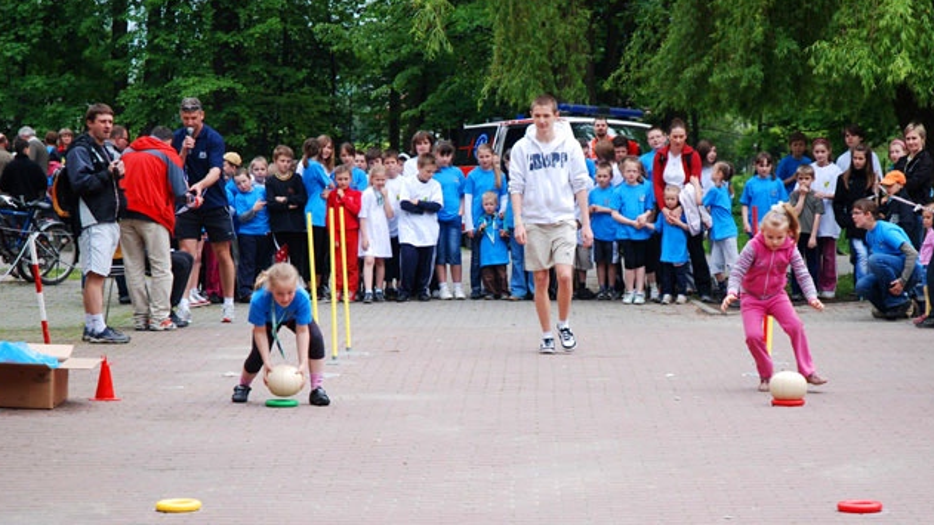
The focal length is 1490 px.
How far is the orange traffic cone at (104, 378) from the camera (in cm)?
1010.9
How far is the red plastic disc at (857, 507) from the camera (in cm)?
657.4
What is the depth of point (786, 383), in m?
9.750
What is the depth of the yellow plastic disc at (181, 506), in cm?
668.0
